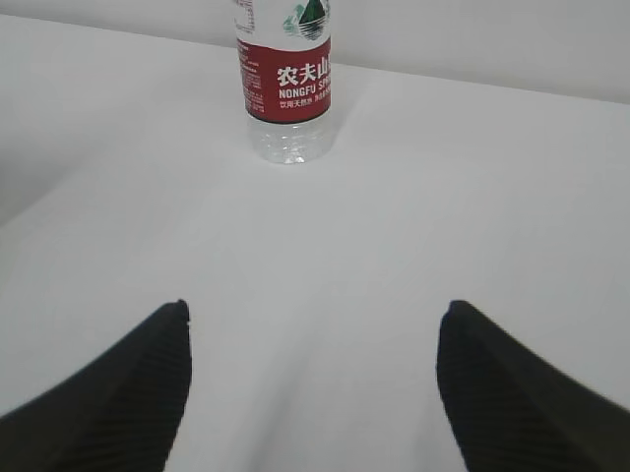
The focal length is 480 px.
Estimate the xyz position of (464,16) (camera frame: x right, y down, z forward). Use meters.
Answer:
(0.130, -0.179, 0.430)

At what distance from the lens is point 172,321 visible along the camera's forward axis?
10.4cm

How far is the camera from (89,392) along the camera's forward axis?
0.256ft

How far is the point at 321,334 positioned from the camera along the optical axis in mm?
239

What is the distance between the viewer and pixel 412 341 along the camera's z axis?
23.5 centimetres

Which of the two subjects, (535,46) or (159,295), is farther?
(535,46)

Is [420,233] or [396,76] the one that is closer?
[420,233]

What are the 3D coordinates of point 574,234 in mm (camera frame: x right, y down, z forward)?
(153, 10, 289)

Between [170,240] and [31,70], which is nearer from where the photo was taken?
[170,240]

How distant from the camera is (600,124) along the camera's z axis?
0.384 m

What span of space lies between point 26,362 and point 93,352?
30 mm

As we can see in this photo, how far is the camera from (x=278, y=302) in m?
0.255

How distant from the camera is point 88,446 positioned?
0.223ft

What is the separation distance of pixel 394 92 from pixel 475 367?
14.55 inches

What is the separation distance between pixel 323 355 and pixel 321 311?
26mm

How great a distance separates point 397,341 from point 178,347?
14.8cm

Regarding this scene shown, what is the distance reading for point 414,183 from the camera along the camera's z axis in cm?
33.3
